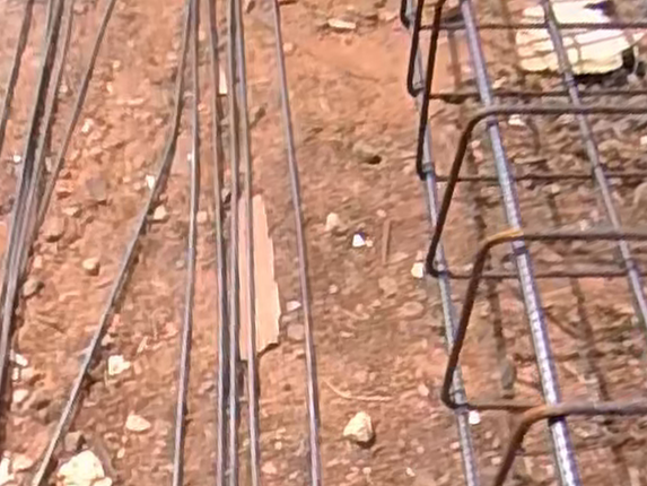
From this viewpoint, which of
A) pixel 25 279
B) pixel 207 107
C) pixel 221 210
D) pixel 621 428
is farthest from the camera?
pixel 207 107

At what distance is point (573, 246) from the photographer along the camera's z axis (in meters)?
1.047

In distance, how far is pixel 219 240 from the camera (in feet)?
3.401

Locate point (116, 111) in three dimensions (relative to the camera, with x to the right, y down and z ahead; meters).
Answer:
(-0.281, -0.179, 1.187)

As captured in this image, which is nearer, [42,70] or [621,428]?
[621,428]

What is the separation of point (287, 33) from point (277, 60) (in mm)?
70

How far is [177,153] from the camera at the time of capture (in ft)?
3.710

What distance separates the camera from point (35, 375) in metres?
0.887

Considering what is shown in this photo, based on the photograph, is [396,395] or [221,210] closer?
[396,395]

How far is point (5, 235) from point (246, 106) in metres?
0.370

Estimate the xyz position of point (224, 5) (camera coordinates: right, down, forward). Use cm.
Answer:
(-15.4, -36.7, 136.9)

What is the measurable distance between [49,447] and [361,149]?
550 mm

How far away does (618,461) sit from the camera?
85.2cm

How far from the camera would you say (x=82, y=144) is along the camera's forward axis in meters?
1.122

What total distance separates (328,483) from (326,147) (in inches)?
18.88

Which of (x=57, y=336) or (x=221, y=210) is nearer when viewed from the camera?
(x=57, y=336)

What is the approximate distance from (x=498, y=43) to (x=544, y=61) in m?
0.070

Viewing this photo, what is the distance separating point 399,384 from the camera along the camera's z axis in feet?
2.974

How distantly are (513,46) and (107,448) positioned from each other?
32.40 inches

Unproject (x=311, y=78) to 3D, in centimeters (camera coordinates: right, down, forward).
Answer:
(-1.8, -23.2, 126.0)

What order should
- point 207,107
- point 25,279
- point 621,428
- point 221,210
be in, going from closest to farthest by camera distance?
point 621,428 < point 25,279 < point 221,210 < point 207,107

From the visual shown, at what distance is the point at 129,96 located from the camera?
3.965 feet

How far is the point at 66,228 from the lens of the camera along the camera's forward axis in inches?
40.40
